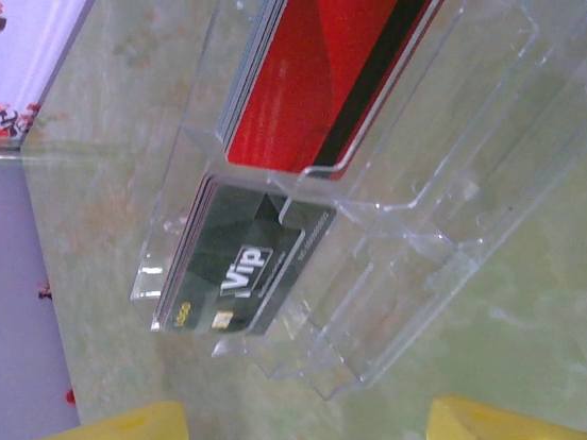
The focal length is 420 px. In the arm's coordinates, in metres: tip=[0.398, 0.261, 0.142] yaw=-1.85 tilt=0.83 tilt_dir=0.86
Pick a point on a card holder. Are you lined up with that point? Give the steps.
Card holder: at (505, 90)
Where the gripper would land if lowered vertically: (507, 309)
Gap right in the image ≈ -0.003 m
Gap up in the image ≈ 0.092 m
Image right, in the arm's axes = (cos(yaw), sin(yaw)) = (cos(-1.85), sin(-1.85)) = (-0.276, -0.961)
Image up, in the arm's axes = (-sin(yaw), cos(yaw)) = (0.961, -0.276)
Move = gap right · image right + gap up · image up = -0.003 · (-0.276, -0.961) + 0.092 · (0.961, -0.276) = (0.089, -0.023) m
Target = tip + move = (0.398, 0.261) + (0.089, -0.023) = (0.487, 0.238) m
Distance to move = √(0.089² + (-0.023)²) = 0.092 m
Lined up (within 0.02 m)? 0.092 ≥ 0.02, so no
